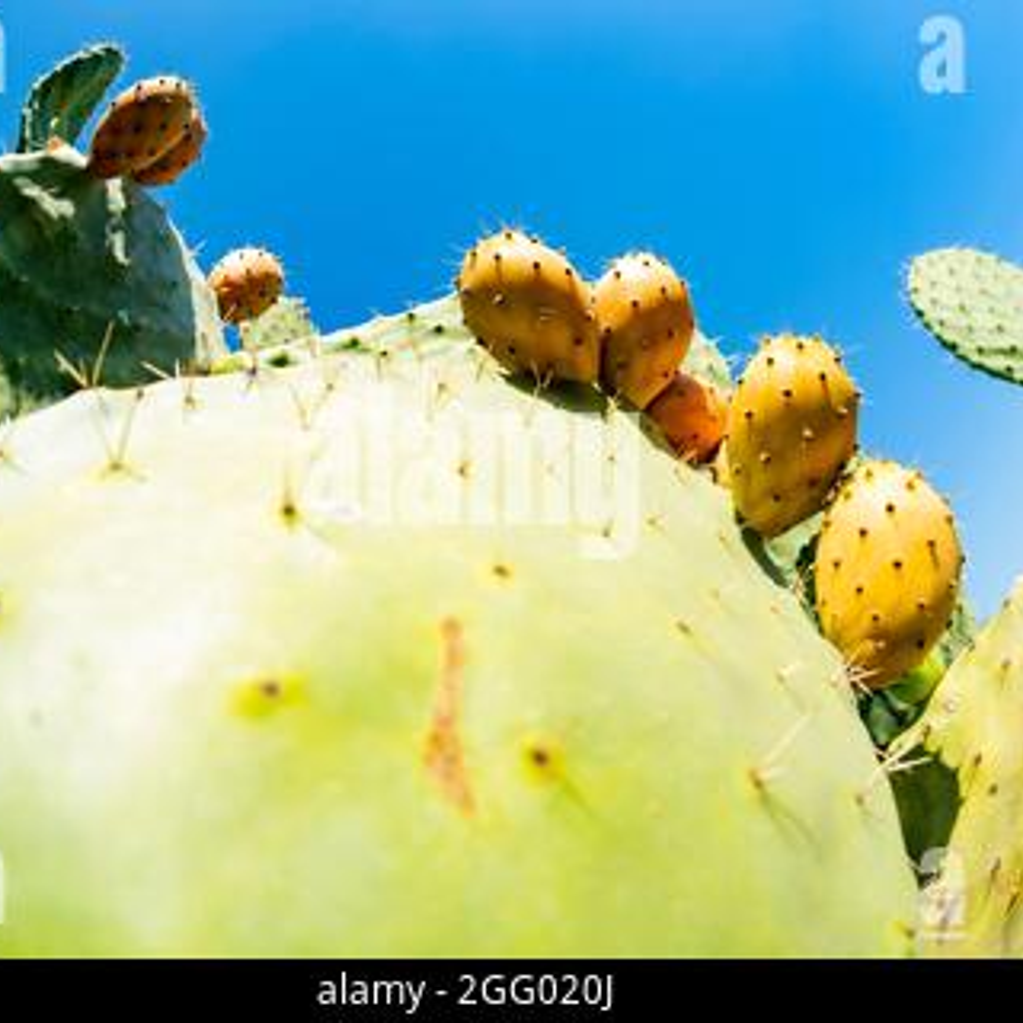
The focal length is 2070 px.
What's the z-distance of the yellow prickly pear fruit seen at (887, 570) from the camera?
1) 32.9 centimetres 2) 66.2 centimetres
2
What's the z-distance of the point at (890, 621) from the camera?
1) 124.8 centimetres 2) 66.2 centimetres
2
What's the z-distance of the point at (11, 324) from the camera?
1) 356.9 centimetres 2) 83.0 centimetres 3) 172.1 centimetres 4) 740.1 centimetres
2
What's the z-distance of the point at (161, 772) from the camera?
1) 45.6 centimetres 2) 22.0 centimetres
1
